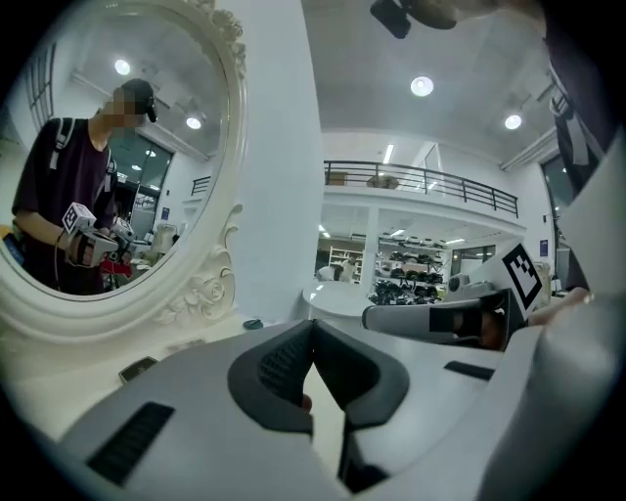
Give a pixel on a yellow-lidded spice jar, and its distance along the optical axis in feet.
Not in frame.
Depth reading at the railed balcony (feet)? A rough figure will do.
11 ft.
